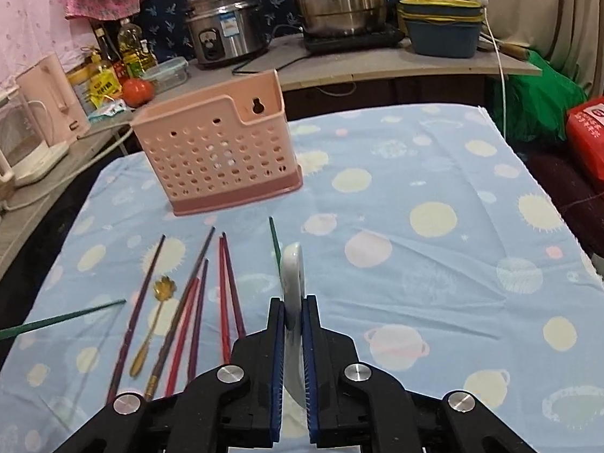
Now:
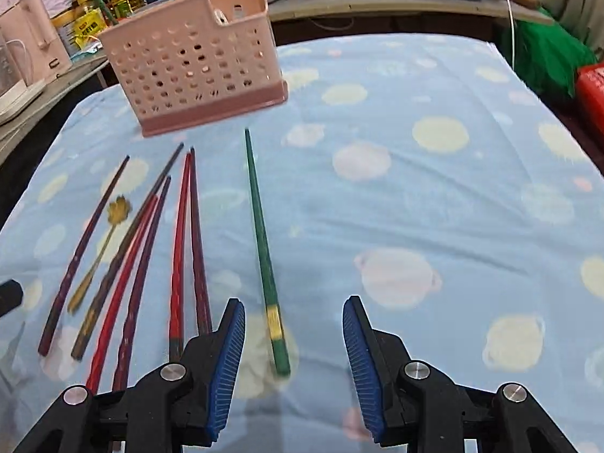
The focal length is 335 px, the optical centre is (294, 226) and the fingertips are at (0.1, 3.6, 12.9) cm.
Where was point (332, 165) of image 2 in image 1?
[345, 253]
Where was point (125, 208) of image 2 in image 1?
[171, 287]
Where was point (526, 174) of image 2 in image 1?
[503, 250]
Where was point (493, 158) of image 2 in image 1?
[476, 239]
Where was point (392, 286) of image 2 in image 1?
[392, 353]
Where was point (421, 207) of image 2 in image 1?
[415, 289]
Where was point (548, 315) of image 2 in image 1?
[513, 368]
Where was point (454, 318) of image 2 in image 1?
[438, 375]
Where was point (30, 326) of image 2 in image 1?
[91, 385]
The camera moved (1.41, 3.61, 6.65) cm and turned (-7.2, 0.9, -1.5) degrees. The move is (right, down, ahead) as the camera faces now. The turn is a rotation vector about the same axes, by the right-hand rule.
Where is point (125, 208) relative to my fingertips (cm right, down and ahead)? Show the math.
Match in image 1: (171, 287)
Lens distortion: too large to triangulate
Depth by eye ≈ 27.6 cm
Right of the camera ≈ -15.3 cm
Down from the camera ≈ -1.6 cm
Offset = (right, down, depth) - fingertips = (-15.3, -1.6, 27.6) - (0.1, 3.6, 12.9) = (-15.4, -5.2, 14.7) cm
If I closed now, would that point be between the fingertips? no
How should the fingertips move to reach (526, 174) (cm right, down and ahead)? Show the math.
Match in image 1: (503, 250)
Lens distortion: too large to triangulate
Depth by eye ≈ 22.0 cm
Right of the camera ≈ 18.8 cm
Down from the camera ≈ -4.2 cm
Offset = (right, down, depth) - fingertips = (18.8, -4.2, 22.0) - (0.1, 3.6, 12.9) = (18.7, -7.8, 9.1) cm
If I closed now, would that point be between the fingertips? no
